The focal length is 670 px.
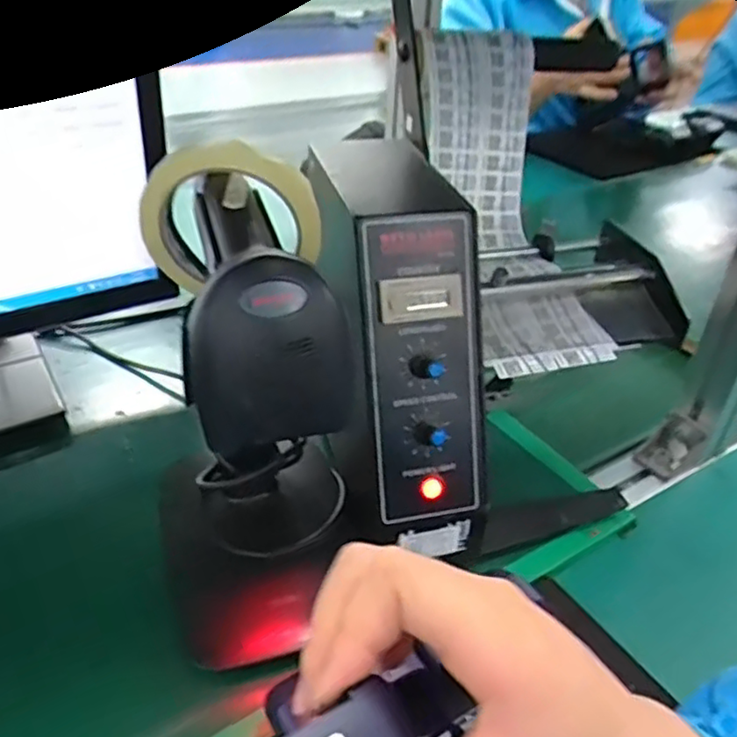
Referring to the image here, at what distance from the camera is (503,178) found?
484 millimetres

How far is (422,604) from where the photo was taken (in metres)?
0.165

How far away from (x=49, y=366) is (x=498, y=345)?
1.358 ft

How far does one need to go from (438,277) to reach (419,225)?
0.100 feet

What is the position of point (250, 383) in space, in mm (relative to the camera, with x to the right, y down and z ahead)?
(-48, 6, 271)

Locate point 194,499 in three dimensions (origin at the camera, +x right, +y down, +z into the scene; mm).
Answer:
(-119, 89, 458)

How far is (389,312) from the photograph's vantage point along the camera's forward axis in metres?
0.371

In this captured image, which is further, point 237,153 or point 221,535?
point 221,535

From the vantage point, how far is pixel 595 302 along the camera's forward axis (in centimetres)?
51.2

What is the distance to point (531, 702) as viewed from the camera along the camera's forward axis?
0.161 metres

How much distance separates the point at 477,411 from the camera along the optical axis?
1.318ft

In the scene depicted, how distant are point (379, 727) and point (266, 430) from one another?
5.22 inches

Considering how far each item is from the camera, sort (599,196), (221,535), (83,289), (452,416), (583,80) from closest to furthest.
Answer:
(452,416) < (221,535) < (83,289) < (583,80) < (599,196)

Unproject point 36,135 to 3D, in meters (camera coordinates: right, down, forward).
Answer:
(-0.266, -0.187, 0.540)

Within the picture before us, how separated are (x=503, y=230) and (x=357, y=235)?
0.165 m

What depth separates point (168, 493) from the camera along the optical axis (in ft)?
1.539

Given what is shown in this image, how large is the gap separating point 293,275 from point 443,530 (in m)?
0.217

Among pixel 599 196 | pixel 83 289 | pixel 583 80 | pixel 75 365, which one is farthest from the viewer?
pixel 599 196

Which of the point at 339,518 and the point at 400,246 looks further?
the point at 339,518

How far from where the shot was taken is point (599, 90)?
3.309 ft

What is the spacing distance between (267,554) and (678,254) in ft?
3.466

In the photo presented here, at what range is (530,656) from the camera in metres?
0.165

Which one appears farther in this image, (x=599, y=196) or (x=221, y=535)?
(x=599, y=196)
